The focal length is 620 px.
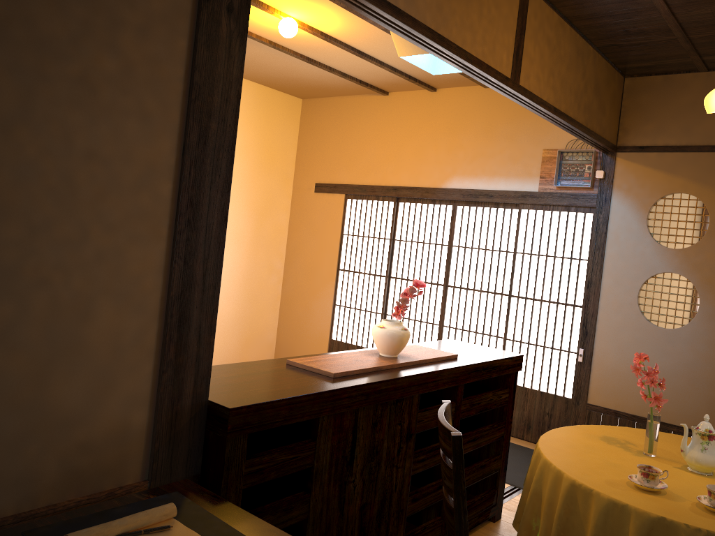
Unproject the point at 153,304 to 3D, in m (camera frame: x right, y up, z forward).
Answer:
(-0.59, -0.16, 1.79)

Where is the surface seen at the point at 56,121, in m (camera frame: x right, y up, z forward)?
(-0.74, 0.32, 1.53)

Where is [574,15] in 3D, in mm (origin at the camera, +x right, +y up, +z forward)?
(1333, 1441, 3804)

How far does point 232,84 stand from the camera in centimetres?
191

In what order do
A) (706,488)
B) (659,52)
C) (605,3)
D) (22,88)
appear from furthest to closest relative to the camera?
(659,52) > (605,3) > (706,488) > (22,88)

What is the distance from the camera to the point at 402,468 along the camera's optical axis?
2.73 meters

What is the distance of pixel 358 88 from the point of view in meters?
6.29

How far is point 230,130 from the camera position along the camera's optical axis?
1927 millimetres

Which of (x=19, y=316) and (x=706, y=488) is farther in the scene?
(x=706, y=488)

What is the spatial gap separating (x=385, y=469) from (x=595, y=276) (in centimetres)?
299

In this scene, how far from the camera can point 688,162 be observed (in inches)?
180

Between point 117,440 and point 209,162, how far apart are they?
841mm

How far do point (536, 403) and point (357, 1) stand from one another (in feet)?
12.8

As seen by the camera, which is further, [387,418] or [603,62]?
[603,62]

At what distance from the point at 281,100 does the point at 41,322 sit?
5610 mm

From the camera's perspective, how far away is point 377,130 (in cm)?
639

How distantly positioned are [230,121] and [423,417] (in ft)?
5.35

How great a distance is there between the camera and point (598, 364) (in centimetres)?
489

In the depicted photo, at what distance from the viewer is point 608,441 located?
2991mm

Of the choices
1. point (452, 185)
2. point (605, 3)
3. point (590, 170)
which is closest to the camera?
point (605, 3)

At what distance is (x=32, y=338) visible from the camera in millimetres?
1533

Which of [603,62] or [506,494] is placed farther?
[603,62]

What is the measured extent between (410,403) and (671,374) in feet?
9.11
